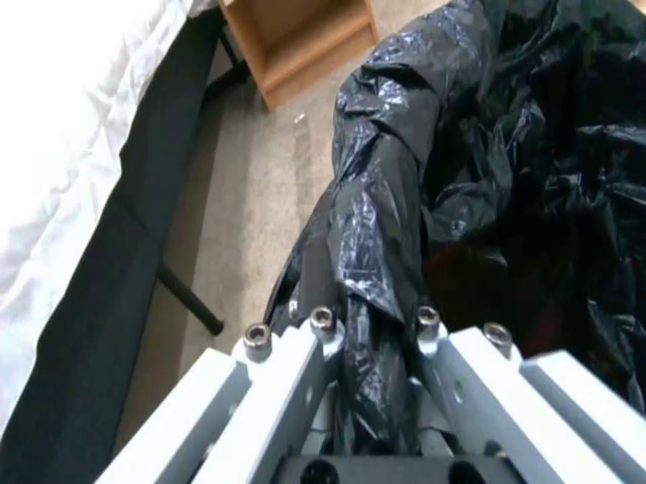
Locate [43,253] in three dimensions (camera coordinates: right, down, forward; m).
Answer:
(-0.269, 0.009, 0.315)

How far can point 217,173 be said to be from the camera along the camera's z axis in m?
1.042

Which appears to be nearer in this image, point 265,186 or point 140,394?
point 140,394

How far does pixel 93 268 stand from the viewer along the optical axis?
0.417m

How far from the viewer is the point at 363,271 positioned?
0.326ft

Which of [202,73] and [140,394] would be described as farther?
[202,73]

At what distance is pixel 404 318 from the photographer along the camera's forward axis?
0.312 feet

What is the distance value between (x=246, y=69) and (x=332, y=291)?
54.69 inches

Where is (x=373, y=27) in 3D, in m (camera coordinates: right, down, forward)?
(0.158, -0.485, 0.995)

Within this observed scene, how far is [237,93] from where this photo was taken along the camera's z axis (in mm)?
1302

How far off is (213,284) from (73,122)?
442 millimetres

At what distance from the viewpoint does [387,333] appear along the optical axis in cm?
9.5

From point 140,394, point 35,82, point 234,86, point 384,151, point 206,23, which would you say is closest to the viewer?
point 384,151

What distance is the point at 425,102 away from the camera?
128mm

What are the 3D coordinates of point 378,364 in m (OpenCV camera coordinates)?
(0.016, 0.026, 0.090)

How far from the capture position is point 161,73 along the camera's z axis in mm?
708

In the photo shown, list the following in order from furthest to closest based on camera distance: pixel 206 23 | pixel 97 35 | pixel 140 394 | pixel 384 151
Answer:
pixel 206 23, pixel 140 394, pixel 97 35, pixel 384 151

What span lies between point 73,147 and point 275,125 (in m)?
0.716

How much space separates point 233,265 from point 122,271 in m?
0.321

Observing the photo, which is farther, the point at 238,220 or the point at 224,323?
the point at 238,220

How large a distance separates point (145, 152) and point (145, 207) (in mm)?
89

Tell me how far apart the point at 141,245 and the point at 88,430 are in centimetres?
22.1

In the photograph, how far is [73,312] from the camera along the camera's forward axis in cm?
37.7
